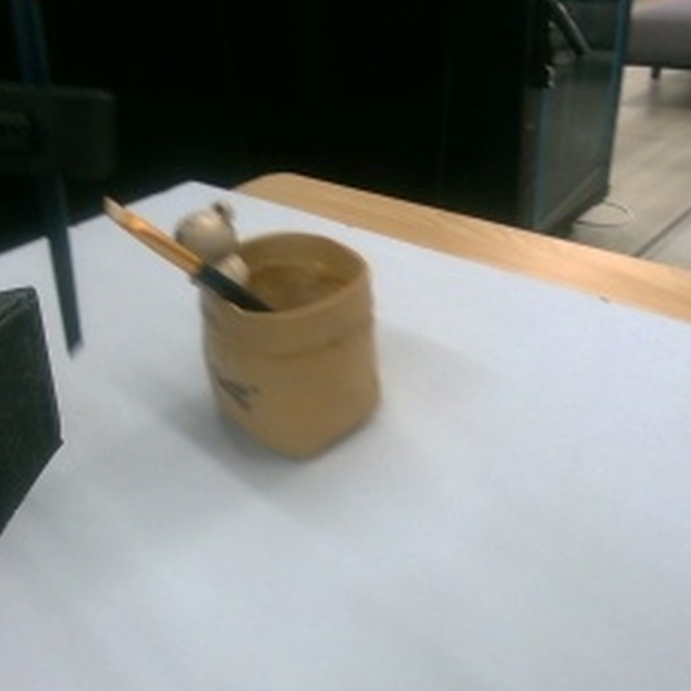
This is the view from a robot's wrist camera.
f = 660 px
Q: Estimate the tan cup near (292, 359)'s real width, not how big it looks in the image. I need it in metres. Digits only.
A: 0.073
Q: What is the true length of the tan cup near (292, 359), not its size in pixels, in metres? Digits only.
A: 0.103
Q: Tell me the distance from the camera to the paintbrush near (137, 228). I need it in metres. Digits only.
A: 0.232
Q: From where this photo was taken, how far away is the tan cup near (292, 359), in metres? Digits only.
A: 0.262
